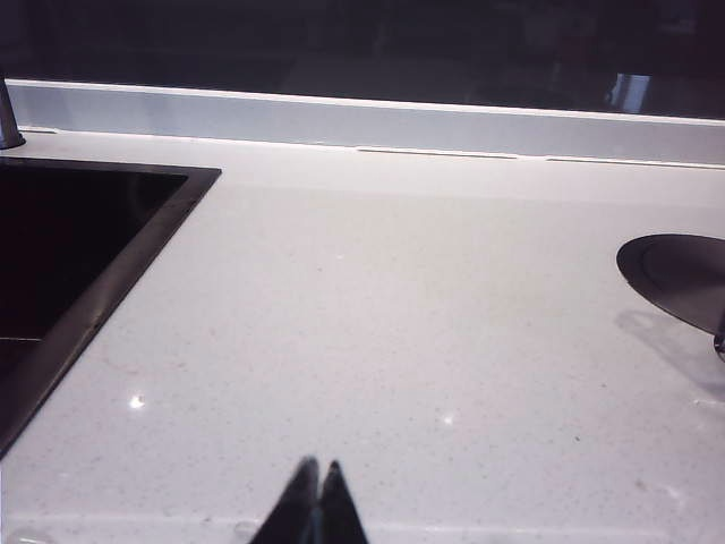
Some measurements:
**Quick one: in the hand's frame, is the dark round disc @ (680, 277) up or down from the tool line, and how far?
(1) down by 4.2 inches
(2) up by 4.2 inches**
(1) down by 4.2 inches

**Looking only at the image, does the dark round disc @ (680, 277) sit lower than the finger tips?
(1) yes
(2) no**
(2) no

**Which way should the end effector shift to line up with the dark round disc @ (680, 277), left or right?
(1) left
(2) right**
(2) right

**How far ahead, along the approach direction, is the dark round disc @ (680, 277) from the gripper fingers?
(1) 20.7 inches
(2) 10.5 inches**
(2) 10.5 inches

